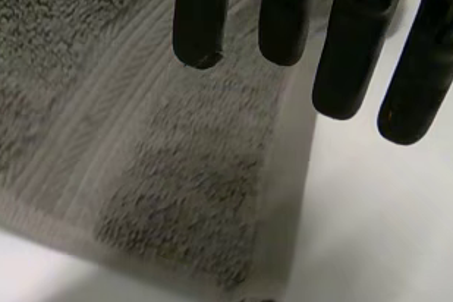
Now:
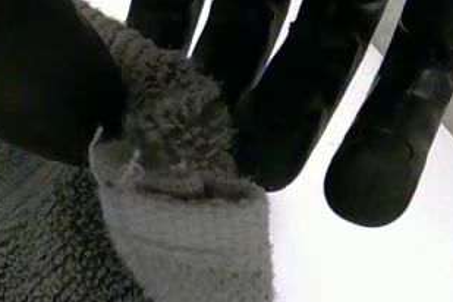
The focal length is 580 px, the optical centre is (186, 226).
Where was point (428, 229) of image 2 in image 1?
out of view
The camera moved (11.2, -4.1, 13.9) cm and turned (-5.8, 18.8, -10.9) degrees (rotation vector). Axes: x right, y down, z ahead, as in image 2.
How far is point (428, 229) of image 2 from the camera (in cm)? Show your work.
Same point in image 1: out of view, so can't triangulate
Depth ≈ 36.7 cm
